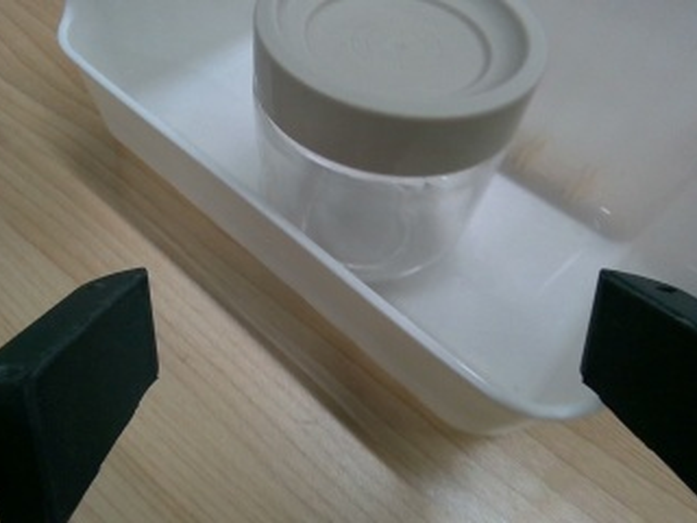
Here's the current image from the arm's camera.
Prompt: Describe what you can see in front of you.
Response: A white plastic tray with raised sides sits on a light wood-grain surface. Inside it is a clear container with a round, pale grey lid. Two dark gripper fingers reach in from the left and right edges of the view.

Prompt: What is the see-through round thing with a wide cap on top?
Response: It is a clear jar with a lid.

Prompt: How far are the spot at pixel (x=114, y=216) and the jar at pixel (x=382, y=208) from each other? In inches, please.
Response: Around 4.6 in.

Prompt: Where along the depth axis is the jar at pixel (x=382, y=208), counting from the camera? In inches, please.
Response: I'd say 6.0 in.

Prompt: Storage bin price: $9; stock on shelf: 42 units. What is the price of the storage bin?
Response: $9

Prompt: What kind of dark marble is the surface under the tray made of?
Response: It's light wood grain, not dark marble.

